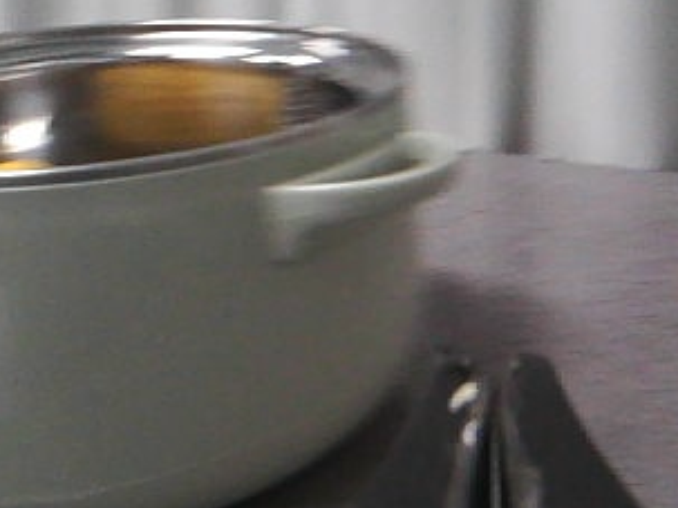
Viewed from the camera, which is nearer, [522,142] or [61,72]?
[61,72]

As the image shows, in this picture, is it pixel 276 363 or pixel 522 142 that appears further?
pixel 522 142

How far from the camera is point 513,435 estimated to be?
94 millimetres

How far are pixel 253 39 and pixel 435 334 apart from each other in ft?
0.51

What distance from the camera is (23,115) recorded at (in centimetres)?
50.4

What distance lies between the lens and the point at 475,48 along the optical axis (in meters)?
0.74

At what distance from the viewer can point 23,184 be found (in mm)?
310

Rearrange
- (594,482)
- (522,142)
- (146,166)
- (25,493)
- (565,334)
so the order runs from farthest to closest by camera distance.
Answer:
1. (522,142)
2. (565,334)
3. (25,493)
4. (146,166)
5. (594,482)

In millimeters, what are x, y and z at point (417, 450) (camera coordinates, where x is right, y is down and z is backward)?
(7, 16, -94)

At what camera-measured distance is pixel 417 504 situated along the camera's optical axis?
0.280 feet

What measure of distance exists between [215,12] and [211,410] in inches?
22.21

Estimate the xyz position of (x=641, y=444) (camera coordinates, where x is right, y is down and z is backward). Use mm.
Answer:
(112, 71, -408)

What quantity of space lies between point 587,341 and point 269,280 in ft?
0.65

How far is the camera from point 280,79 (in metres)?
0.48

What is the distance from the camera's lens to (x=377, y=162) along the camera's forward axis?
35.5 centimetres

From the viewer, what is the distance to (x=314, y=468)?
15.96 inches

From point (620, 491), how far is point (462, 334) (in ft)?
1.37

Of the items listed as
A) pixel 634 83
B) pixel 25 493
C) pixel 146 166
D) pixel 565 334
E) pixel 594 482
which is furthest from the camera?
pixel 634 83

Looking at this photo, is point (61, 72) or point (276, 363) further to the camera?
point (61, 72)

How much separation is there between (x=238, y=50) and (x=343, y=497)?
0.21 metres

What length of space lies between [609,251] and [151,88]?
25.0 centimetres

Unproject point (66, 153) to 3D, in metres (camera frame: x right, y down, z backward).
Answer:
(-0.120, -0.046, -0.507)

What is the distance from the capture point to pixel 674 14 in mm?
675
